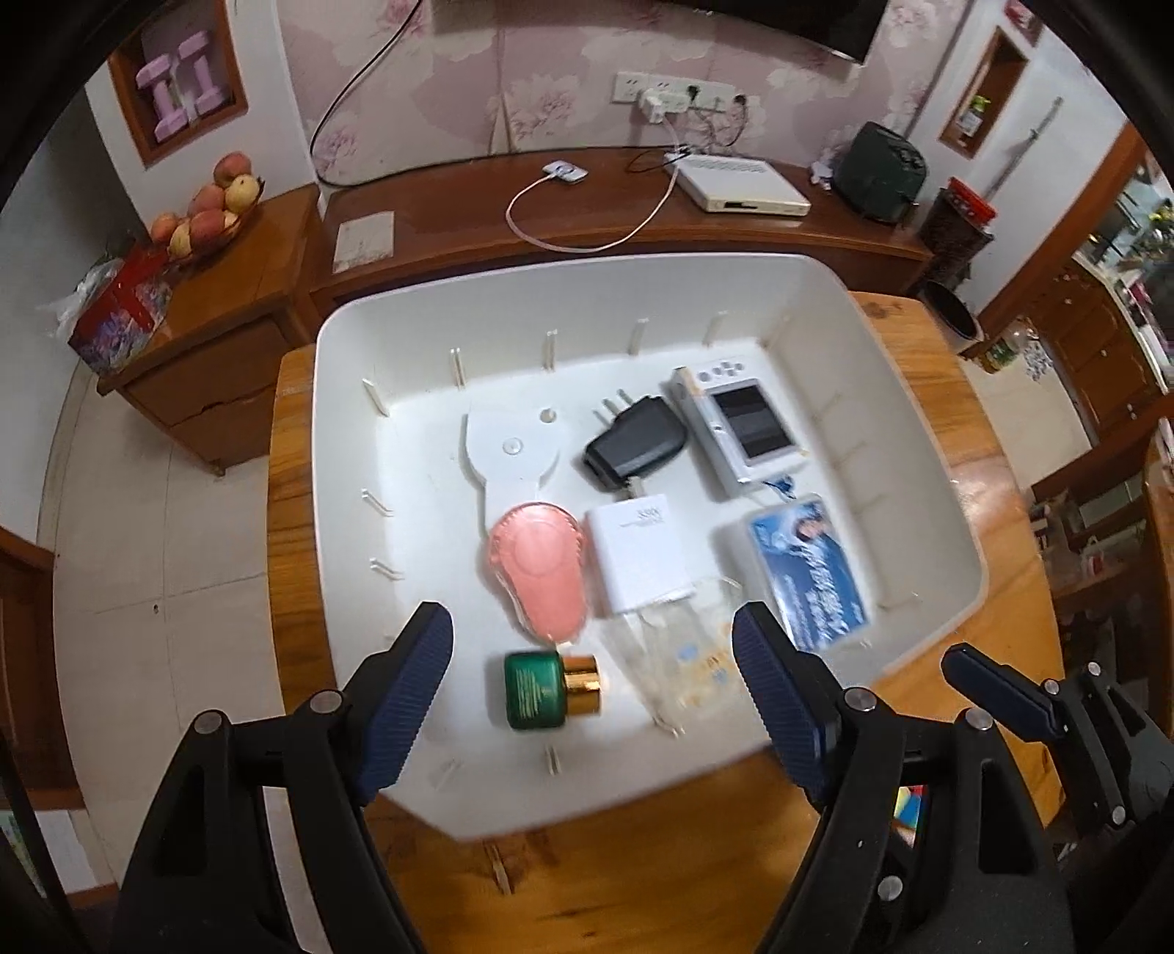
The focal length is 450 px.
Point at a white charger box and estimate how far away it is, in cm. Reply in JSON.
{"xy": [639, 558], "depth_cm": 21.9}
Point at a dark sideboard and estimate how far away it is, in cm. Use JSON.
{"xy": [588, 213], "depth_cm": 78.6}
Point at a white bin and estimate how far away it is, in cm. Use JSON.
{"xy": [910, 412], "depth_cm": 21.1}
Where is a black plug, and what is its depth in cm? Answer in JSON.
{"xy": [635, 445], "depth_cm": 24.7}
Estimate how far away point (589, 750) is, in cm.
19.7
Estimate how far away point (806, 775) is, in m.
0.064
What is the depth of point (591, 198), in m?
0.811
